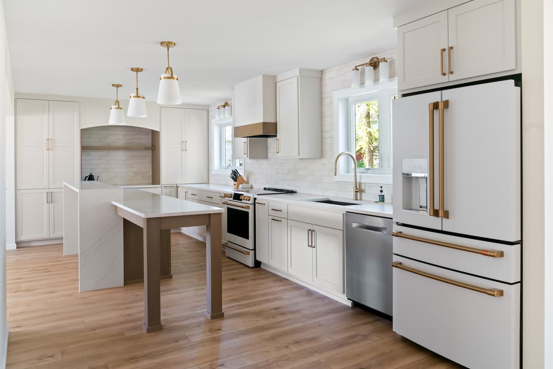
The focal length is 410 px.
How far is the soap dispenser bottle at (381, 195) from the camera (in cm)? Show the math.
Endpoints: (381, 186), (381, 203)
Real span ≈ 16.6 cm
Span in pixels = 203 - 186 = 17 px
Distance from the camera = focal length × real span / span in pixels = 410 × 16.6 / 17 = 400.4 cm
